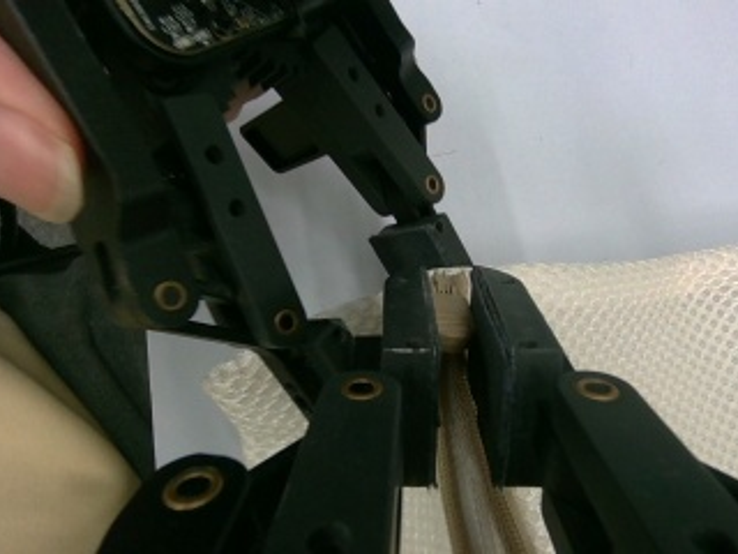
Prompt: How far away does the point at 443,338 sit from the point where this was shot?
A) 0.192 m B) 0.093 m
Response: B

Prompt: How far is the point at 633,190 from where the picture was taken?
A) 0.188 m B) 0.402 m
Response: A

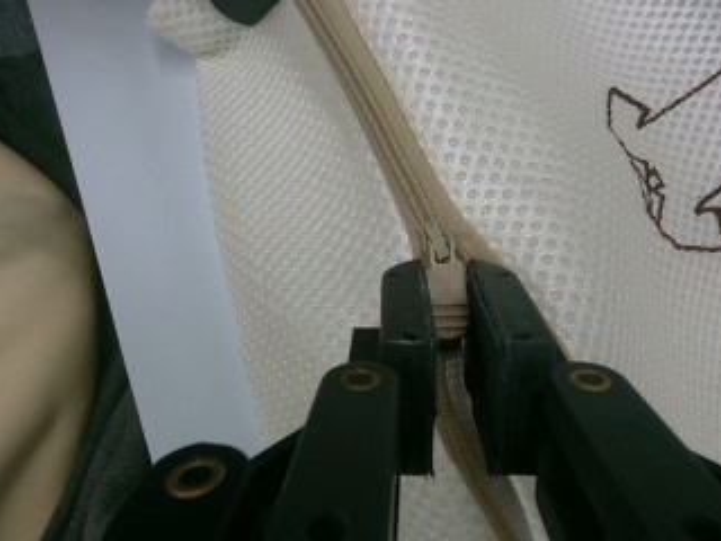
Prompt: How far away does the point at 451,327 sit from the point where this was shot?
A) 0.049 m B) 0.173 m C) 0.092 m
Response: C

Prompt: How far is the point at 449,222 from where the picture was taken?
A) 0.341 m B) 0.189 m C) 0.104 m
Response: C

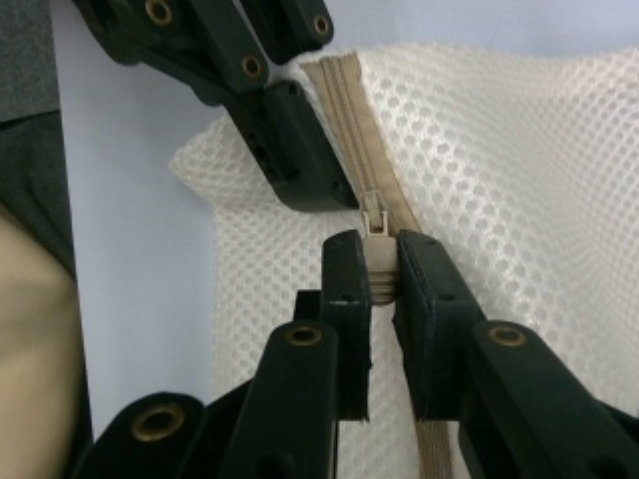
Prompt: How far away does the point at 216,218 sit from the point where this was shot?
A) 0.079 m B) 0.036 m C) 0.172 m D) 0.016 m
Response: C

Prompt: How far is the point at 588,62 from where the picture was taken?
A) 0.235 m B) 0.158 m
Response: B

